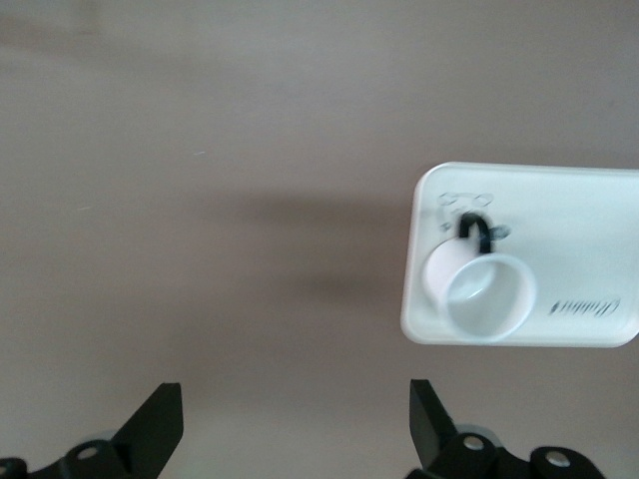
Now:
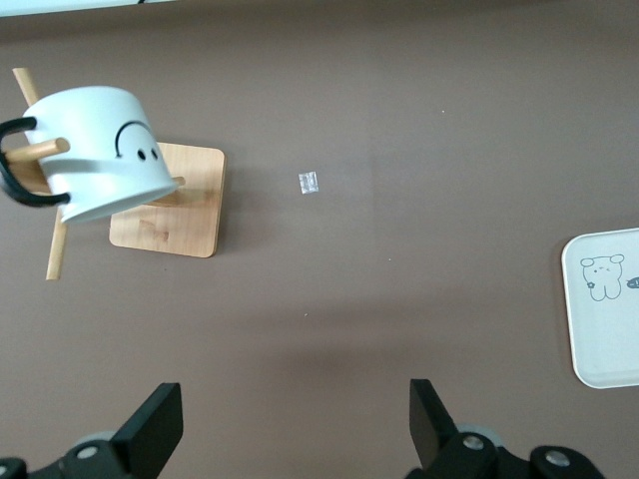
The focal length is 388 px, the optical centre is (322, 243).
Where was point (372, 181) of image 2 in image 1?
[185, 36]
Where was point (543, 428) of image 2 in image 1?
[358, 374]
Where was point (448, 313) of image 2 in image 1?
[269, 235]
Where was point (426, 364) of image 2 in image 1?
[235, 291]
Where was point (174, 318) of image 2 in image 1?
out of view
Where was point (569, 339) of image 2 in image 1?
[407, 285]
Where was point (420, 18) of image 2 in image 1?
out of view
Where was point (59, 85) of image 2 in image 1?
out of view
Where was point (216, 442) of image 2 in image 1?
out of view
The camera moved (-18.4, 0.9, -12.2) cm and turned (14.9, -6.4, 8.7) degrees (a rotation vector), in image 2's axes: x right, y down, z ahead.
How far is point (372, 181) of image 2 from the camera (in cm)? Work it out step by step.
In image 1: (185, 36)
Lens distortion: small
Corrected for the turn = (185, 36) rotated by (-14.9, 6.4, -8.7) degrees = (223, 173)
Parallax in x = 223 − 372 = -149 px
Pixels from centre = 223 − 322 = -99 px
Depth = (focal length × move right − pixels from centre × move ahead) / parallax = (388 × (-18.4) − (-99) × (-12.2)) / (-149) = (-7139.2 − 1207.8) / (-149) = -8347 / (-149) = 56.0 cm
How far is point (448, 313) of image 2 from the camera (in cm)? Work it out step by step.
In image 1: (269, 235)
Lens distortion: small
Corrected for the turn = (269, 235) rotated by (-14.9, 6.4, -8.7) degrees = (319, 342)
Parallax in x = 319 − 448 = -129 px
Pixels from centre = 319 − 322 = -3 px
Depth = (focal length × move right − pixels from centre × move ahead) / parallax = (388 × (-18.4) − (-3) × (-12.2)) / (-129) = (-7139.2 − 36.6) / (-129) = -7175.8 / (-129) = 55.6 cm
